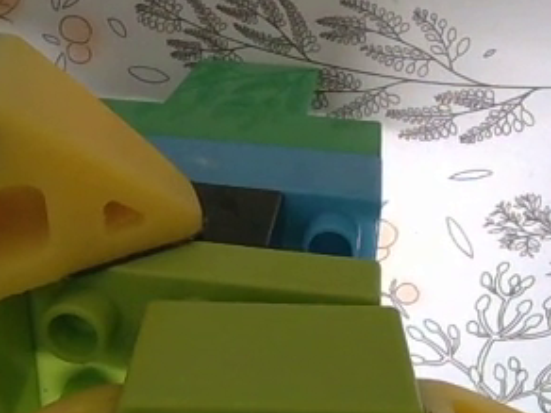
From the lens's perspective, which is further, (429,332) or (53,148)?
(429,332)

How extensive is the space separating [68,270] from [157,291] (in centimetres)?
1.2

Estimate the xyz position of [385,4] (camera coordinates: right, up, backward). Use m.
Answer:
(0.028, 0.051, -0.182)

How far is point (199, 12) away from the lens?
189mm

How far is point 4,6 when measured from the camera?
7.68 inches

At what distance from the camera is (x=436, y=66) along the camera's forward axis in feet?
0.614

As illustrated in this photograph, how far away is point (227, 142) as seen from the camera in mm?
143

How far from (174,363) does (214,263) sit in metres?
0.021

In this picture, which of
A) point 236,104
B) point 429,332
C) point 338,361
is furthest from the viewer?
point 429,332

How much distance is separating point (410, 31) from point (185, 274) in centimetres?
11.0

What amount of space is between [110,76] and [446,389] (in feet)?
0.459

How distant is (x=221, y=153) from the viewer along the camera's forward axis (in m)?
0.137

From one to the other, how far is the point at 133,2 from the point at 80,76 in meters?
0.026

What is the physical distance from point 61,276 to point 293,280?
1.20 inches

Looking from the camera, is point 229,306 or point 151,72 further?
point 151,72

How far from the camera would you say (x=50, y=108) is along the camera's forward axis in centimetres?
9.1

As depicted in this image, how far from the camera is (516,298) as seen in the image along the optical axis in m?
0.212

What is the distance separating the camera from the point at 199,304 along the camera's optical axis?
9.4cm

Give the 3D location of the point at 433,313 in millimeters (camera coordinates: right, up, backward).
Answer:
(45, -31, -217)

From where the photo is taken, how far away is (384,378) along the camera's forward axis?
0.273 feet

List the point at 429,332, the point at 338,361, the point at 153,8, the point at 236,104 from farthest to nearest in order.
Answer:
the point at 429,332, the point at 153,8, the point at 236,104, the point at 338,361

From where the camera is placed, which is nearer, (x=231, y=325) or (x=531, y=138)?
(x=231, y=325)

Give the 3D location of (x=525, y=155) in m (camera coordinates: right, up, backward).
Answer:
(0.065, 0.013, -0.194)
